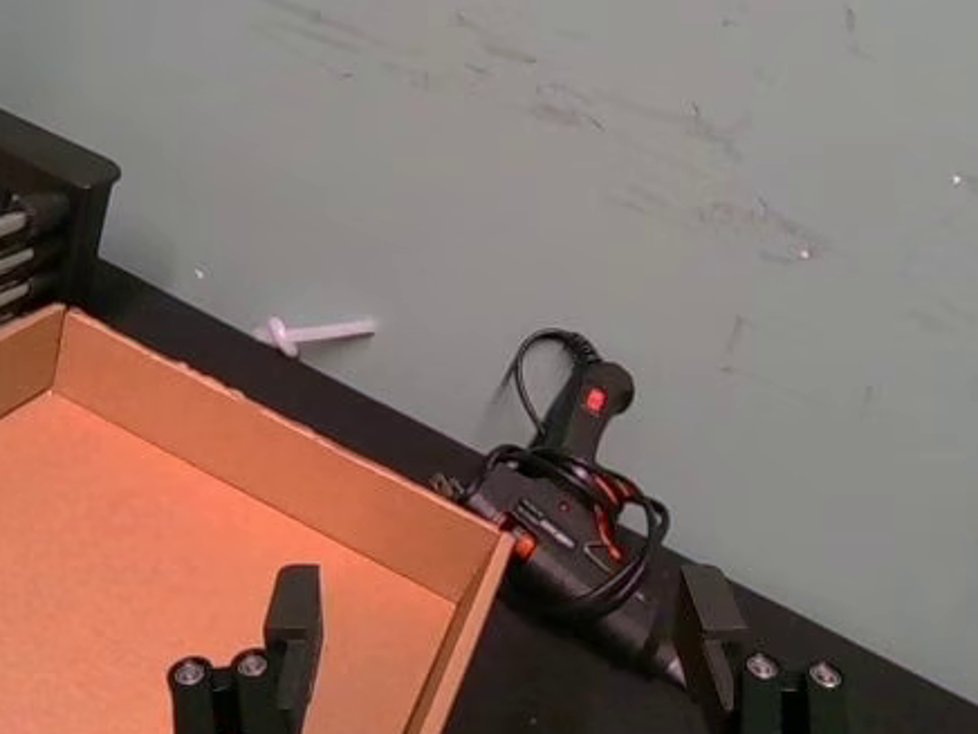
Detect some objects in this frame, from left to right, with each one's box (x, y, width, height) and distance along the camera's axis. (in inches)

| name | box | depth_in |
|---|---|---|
| white plastic screw | [253, 316, 124, 41] | 17.4 |
| black heat gun | [446, 330, 238, 357] | 13.5 |

